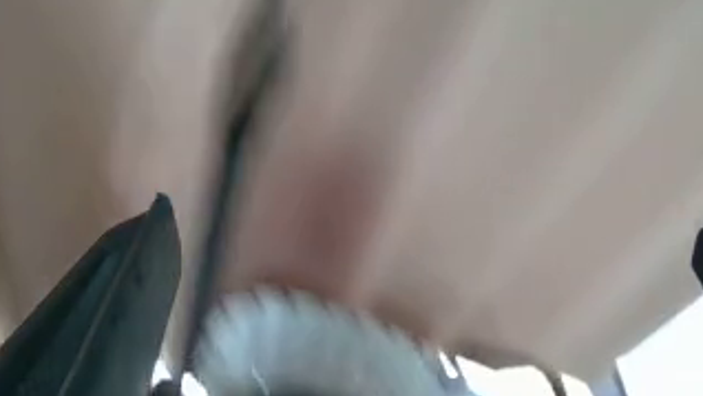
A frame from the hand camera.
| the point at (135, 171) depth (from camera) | 29.2 in |
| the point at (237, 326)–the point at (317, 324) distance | 3.3 in |
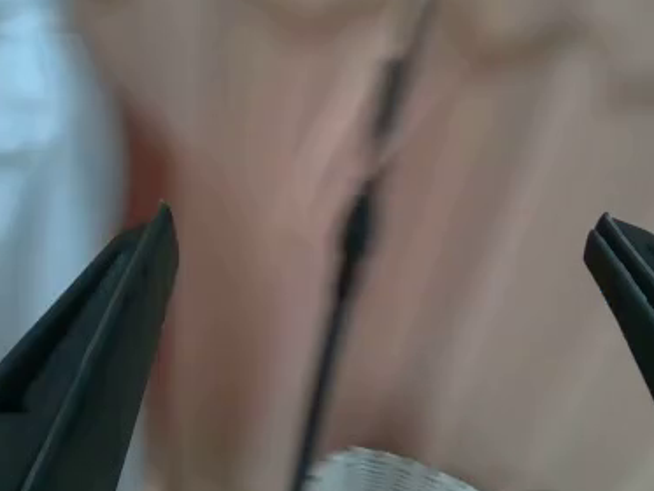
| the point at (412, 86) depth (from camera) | 24.4 in |
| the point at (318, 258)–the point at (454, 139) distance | 8.8 in |
